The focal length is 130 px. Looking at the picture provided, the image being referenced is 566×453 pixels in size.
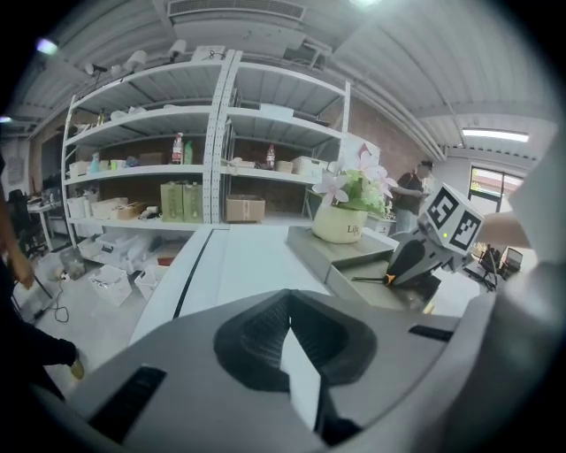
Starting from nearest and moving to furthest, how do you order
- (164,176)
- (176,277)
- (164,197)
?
(176,277) < (164,197) < (164,176)

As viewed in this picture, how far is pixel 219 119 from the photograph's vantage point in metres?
0.707

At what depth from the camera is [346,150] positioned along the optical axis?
1.065m

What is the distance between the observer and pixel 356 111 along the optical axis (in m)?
1.519

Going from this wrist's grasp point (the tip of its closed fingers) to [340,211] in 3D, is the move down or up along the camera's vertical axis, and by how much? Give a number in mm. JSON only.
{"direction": "up", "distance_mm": 83}

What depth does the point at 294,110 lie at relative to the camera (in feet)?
4.205

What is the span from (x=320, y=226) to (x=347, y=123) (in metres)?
1.158

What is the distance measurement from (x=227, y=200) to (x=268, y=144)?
3.140 feet

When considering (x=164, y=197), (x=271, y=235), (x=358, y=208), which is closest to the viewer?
(x=358, y=208)

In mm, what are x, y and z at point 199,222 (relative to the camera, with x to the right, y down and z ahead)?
(-662, -27, 930)

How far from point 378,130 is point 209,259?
9.197 feet

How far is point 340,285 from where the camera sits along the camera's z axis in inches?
7.54

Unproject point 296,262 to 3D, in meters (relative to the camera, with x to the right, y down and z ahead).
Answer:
(0.026, 0.081, 0.291)

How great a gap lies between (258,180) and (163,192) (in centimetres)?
100.1

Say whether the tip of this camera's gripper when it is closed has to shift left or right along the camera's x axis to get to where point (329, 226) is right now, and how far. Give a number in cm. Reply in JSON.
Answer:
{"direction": "right", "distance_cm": 8.9}

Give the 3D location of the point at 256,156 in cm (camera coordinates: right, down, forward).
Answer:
(-33.5, -80.8, 142.3)

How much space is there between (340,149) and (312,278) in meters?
1.120

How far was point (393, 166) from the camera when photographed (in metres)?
1.962

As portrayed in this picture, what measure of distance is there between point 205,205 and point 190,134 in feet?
3.157

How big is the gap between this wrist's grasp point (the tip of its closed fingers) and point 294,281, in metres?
0.126

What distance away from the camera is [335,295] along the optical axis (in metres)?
0.199

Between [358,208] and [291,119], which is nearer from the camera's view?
[358,208]

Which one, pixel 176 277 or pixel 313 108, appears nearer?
pixel 176 277

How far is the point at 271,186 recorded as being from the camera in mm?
1590

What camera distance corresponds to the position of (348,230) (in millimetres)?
279

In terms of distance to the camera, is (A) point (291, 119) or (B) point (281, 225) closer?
(A) point (291, 119)

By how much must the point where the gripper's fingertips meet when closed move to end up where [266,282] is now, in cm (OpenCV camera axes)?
(-3.9, 4.4, 10.7)
